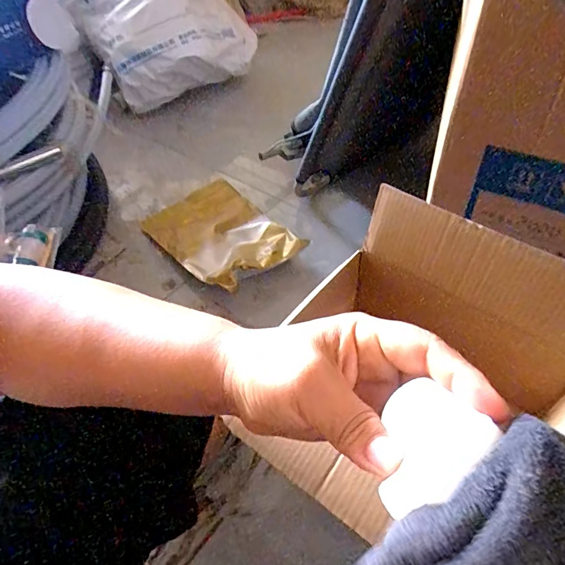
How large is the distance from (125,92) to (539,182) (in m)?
1.20

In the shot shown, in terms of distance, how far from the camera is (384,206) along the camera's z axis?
0.55 meters

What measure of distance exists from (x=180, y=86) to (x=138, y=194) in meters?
0.40

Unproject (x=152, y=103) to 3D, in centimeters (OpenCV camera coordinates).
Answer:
(-42.2, -58.1, 137.6)

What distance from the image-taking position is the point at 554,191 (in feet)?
2.02

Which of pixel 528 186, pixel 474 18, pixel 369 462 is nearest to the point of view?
pixel 369 462

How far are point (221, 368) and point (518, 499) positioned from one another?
0.14m

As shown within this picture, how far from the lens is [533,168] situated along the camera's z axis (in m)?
0.61

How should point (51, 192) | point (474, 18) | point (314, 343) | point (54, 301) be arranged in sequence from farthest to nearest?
1. point (51, 192)
2. point (474, 18)
3. point (54, 301)
4. point (314, 343)

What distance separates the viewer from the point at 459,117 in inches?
24.91

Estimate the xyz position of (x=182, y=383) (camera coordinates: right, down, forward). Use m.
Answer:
(-0.053, 0.054, 0.225)

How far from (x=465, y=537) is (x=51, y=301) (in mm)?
249

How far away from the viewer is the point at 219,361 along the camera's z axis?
0.720 feet

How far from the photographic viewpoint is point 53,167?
0.84 m

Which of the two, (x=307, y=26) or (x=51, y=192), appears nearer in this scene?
(x=51, y=192)

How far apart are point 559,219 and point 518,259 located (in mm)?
234

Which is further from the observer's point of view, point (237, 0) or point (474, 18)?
point (237, 0)

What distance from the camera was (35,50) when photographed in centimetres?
88.8

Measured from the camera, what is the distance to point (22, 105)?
0.88m

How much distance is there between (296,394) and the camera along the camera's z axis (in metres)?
0.19

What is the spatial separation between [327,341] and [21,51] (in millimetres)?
992

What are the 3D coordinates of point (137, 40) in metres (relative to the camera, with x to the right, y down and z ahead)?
(-0.443, -0.741, 1.296)

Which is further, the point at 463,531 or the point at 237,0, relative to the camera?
the point at 237,0
